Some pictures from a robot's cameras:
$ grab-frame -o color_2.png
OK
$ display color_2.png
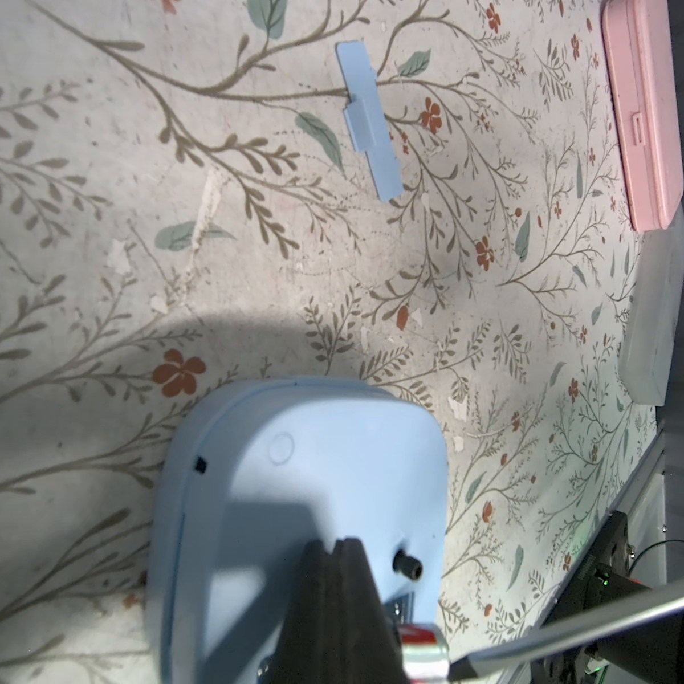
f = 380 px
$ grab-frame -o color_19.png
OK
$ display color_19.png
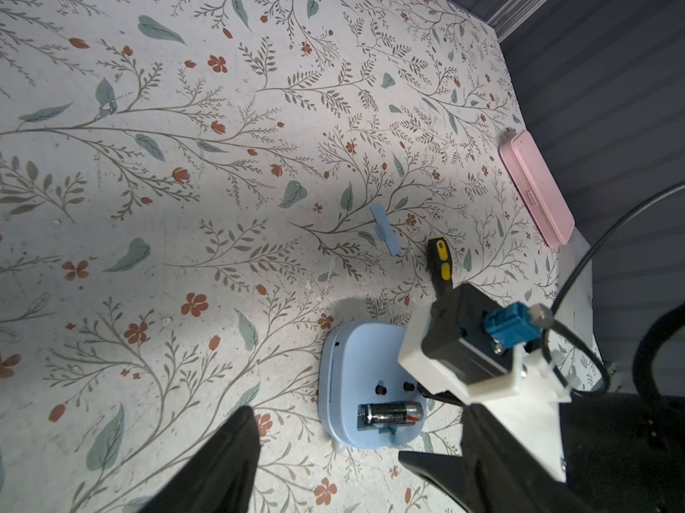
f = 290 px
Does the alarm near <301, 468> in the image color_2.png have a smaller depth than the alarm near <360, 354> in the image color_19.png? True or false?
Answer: True
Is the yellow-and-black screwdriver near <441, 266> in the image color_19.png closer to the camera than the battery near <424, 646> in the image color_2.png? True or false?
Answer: False
